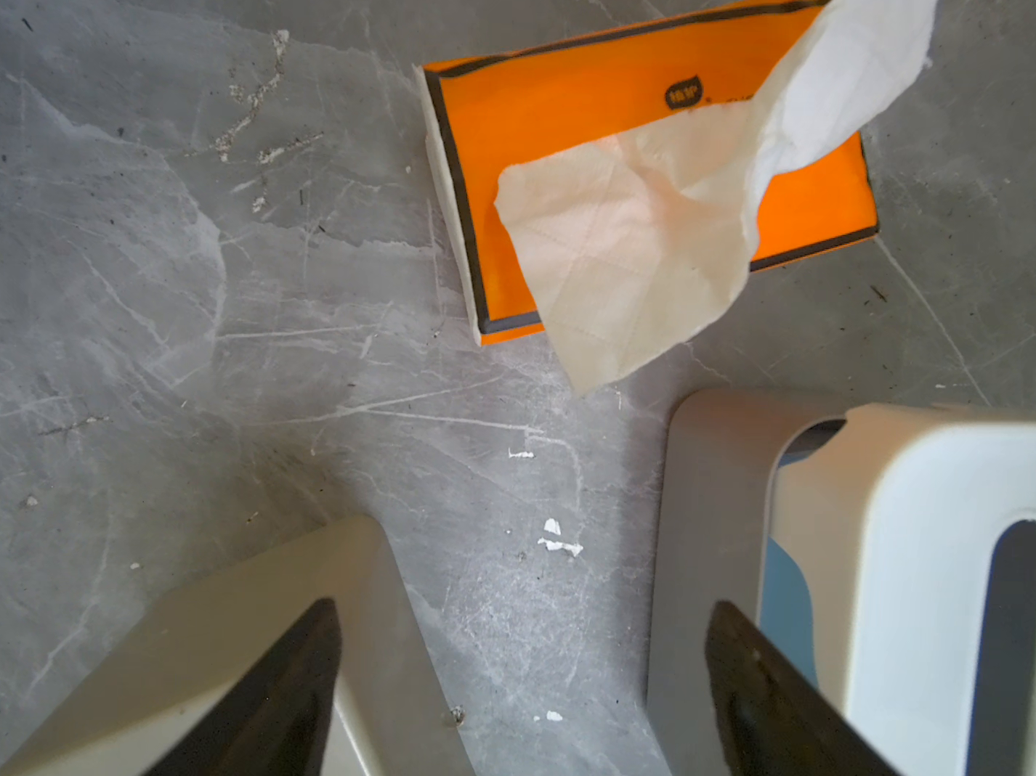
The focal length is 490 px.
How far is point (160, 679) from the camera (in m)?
0.157
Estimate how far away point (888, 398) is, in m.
0.270
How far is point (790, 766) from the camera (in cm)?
6.4
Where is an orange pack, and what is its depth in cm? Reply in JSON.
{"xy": [514, 107], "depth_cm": 15.2}
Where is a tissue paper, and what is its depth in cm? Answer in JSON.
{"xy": [625, 215], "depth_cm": 13.7}
